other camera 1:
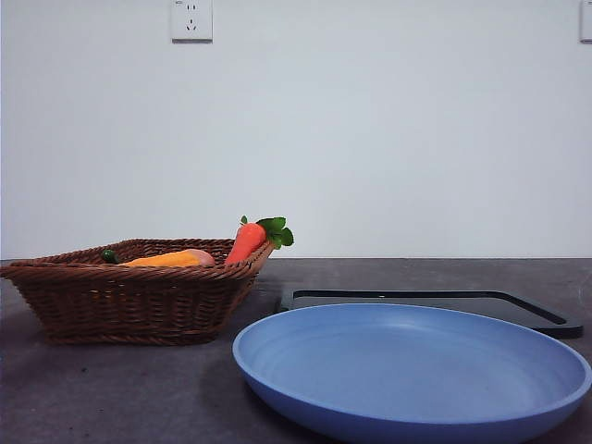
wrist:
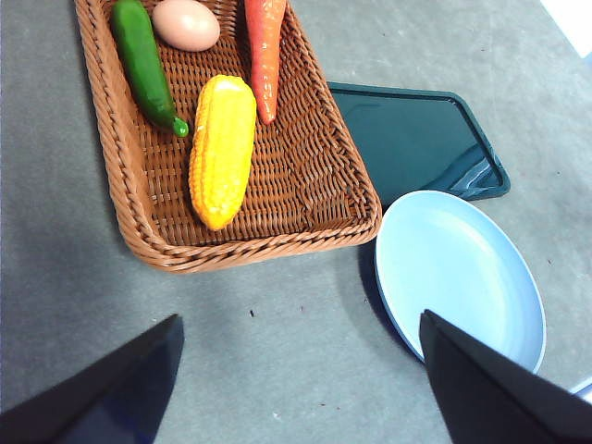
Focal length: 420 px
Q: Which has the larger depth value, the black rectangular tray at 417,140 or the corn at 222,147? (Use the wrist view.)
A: the black rectangular tray
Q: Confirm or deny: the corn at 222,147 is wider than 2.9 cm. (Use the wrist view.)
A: yes
